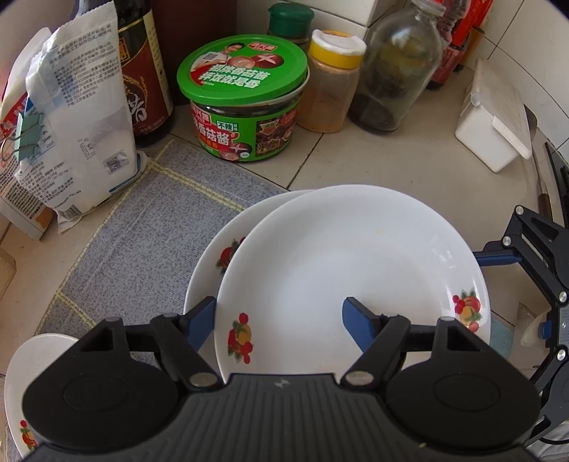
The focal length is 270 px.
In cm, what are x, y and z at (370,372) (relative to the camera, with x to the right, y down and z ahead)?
(2.3, 3.5, 6.1)

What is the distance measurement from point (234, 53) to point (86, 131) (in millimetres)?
132

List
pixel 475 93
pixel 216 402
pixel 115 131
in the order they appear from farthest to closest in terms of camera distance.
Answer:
pixel 475 93 > pixel 115 131 > pixel 216 402

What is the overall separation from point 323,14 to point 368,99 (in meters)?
0.10

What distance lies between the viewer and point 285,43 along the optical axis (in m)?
0.18

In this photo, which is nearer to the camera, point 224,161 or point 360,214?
point 360,214

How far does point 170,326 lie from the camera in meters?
0.09

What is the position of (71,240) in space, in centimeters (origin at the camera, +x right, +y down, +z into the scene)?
(-19.2, 0.2, 18.6)

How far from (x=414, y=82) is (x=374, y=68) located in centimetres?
4.1

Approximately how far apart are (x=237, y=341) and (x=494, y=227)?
1.019 feet

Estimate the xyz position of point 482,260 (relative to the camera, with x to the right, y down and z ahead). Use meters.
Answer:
(0.140, 0.015, 0.147)

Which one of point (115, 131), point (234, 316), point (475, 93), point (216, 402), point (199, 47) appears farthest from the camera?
point (475, 93)

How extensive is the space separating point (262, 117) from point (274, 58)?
0.05m

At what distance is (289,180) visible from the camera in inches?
9.05

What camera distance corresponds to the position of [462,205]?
0.25 m

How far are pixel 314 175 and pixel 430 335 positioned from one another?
0.586ft

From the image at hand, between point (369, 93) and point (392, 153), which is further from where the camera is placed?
point (392, 153)

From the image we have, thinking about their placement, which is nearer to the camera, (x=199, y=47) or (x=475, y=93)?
(x=199, y=47)

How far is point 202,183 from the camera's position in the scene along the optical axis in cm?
21.8

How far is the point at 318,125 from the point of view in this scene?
24.7cm

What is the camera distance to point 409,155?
0.26m

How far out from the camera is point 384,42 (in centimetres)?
17.2

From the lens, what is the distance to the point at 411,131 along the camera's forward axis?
0.28m
